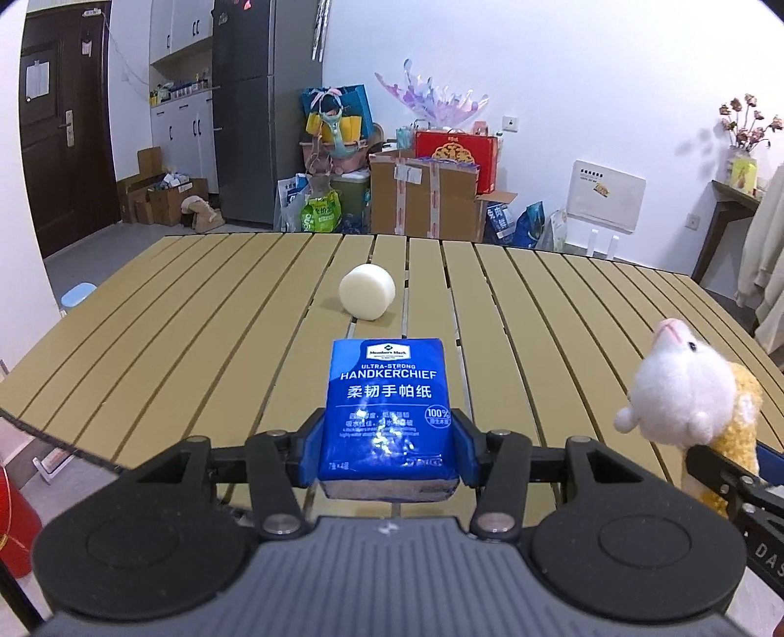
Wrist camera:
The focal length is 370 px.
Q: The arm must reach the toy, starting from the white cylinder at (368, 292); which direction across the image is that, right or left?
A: right
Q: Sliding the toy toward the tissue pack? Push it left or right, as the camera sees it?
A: left
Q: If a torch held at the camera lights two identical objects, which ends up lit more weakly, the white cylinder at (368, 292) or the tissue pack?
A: the white cylinder
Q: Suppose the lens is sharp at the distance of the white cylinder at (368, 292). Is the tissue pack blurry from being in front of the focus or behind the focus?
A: in front of the focus
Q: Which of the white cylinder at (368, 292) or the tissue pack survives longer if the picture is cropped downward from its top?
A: the tissue pack
